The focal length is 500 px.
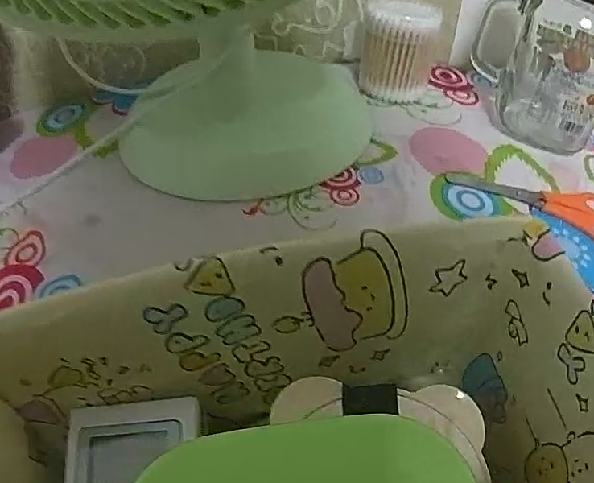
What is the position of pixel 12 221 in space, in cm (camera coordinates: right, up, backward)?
(-18.4, 2.3, -28.8)

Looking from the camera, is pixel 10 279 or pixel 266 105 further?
pixel 266 105

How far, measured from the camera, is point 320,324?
149 mm

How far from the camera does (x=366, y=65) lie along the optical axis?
36.5 centimetres

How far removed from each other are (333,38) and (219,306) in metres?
0.345

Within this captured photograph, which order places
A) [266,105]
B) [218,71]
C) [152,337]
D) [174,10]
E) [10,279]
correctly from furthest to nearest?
[266,105] > [218,71] > [10,279] > [174,10] > [152,337]

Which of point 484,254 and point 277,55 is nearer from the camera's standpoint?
point 484,254

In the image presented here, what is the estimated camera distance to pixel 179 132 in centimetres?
30.9

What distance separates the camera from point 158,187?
0.298 metres

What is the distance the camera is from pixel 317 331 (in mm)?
150

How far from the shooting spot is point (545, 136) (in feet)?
1.096

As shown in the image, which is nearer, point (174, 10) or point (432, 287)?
point (432, 287)

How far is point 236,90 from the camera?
30.7 cm

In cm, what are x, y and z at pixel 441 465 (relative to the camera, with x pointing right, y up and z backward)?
(3.4, -5.0, -10.2)

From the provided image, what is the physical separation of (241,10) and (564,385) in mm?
193

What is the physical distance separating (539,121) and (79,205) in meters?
0.319

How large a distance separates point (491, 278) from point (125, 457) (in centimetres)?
13.1

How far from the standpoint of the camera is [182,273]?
4.99 inches

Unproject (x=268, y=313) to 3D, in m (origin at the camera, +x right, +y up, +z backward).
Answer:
(-0.008, -0.021, -0.142)

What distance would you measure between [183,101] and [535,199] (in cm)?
23.8

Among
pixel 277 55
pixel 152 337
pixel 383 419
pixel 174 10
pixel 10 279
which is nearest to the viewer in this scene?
pixel 383 419

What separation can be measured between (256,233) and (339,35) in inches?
9.15

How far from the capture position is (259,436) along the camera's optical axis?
4.17 inches
